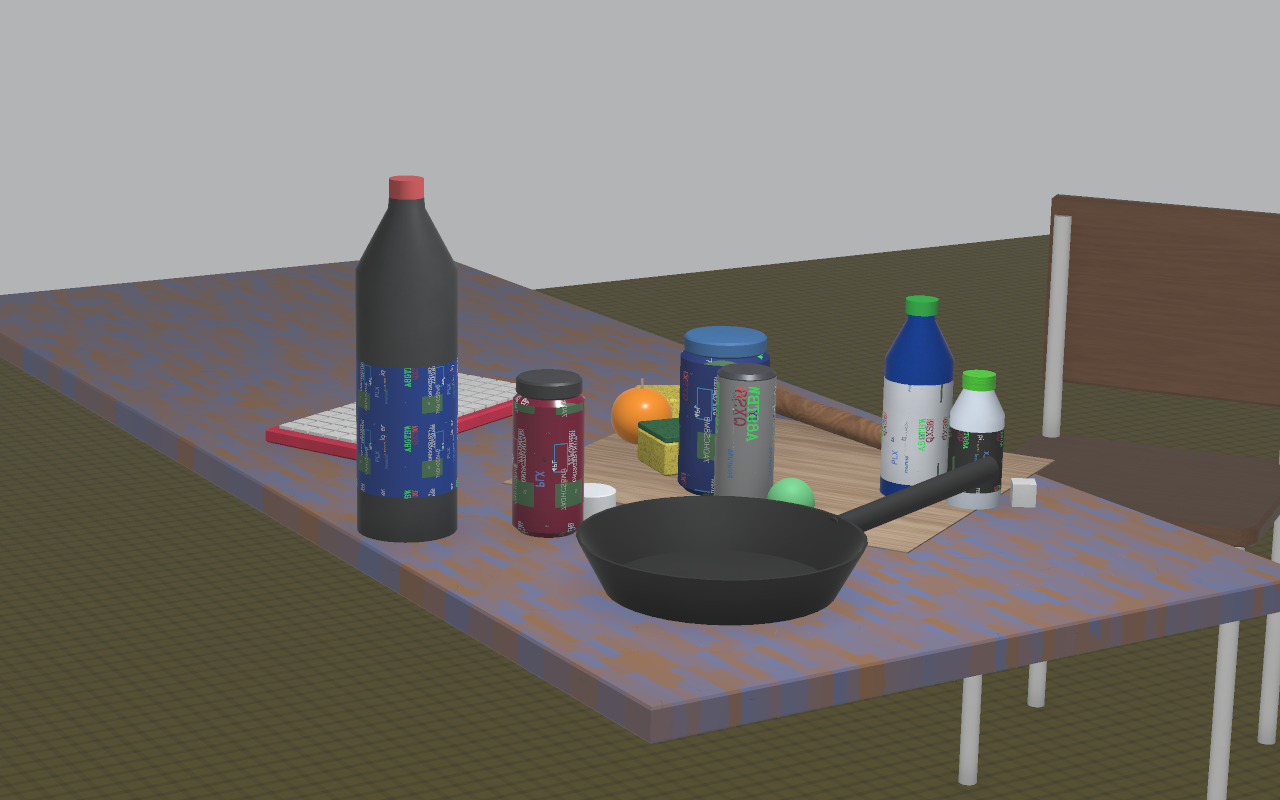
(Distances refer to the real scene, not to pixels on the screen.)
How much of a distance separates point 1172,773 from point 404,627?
1395mm

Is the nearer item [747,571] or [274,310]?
[747,571]

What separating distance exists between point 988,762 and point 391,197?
7.323ft

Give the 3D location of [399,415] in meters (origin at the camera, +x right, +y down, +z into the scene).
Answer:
(-0.205, 0.013, 2.368)

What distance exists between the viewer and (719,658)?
2.119 m

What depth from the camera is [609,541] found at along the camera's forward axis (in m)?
2.329

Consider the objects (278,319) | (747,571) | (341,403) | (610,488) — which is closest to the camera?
(747,571)

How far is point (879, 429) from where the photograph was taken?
106.55 inches

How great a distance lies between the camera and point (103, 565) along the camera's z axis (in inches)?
205.62

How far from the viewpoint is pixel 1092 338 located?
4407mm

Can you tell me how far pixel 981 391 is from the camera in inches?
98.76

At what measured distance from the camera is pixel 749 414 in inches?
96.33

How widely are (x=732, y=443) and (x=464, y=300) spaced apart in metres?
0.977

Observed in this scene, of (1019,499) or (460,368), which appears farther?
(460,368)

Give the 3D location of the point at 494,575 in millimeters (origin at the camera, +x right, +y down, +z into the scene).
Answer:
(-121, 146, 2310)

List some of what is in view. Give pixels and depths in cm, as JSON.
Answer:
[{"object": "pan", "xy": [744, 550], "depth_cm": 237.5}, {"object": "bottle", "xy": [406, 375], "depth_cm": 236.0}]

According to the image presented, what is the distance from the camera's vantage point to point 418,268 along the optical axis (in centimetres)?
234.4

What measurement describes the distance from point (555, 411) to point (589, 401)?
1.676 feet
